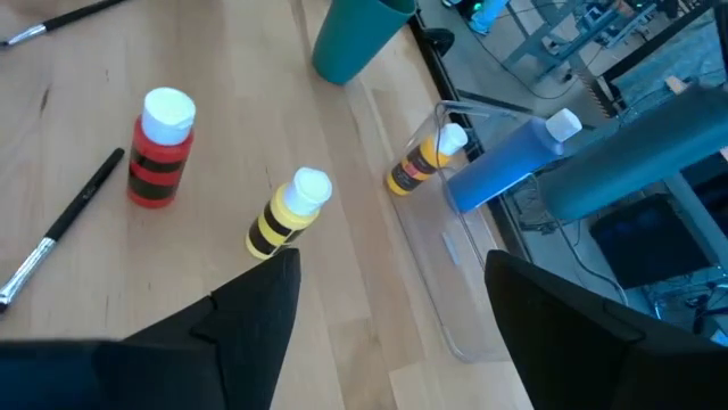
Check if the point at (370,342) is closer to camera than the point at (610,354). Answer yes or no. No
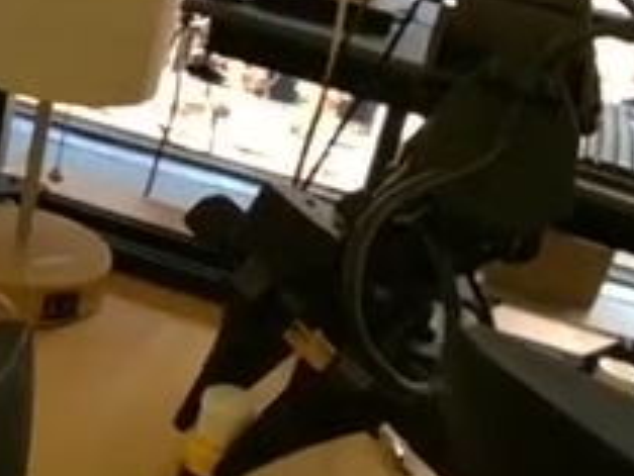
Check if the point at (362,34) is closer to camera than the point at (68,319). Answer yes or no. No
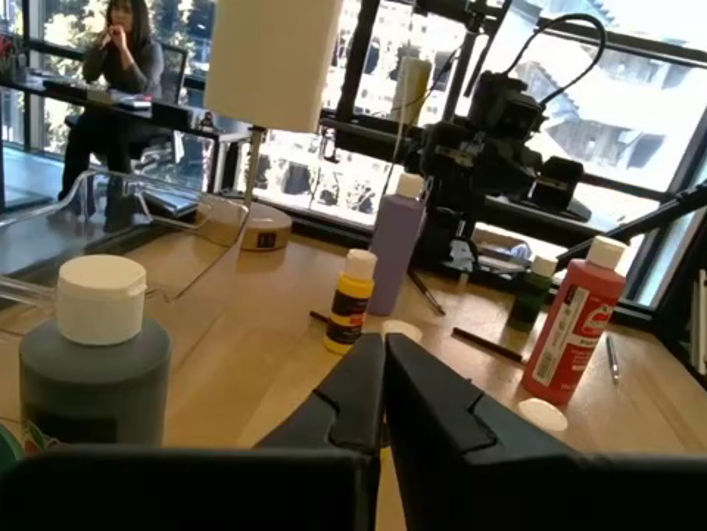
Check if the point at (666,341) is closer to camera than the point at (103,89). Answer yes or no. Yes
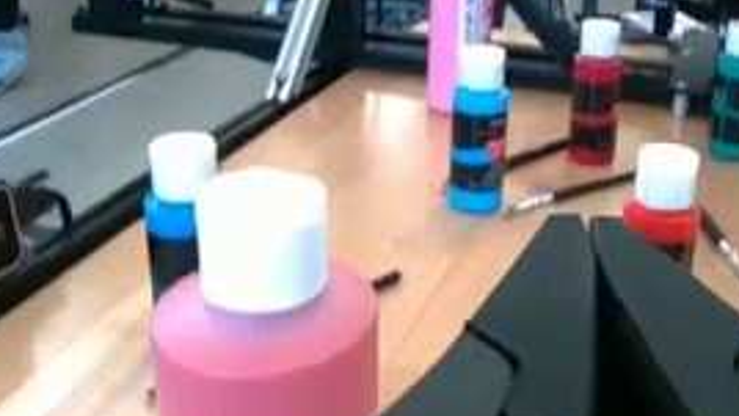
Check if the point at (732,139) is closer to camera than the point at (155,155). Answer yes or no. No
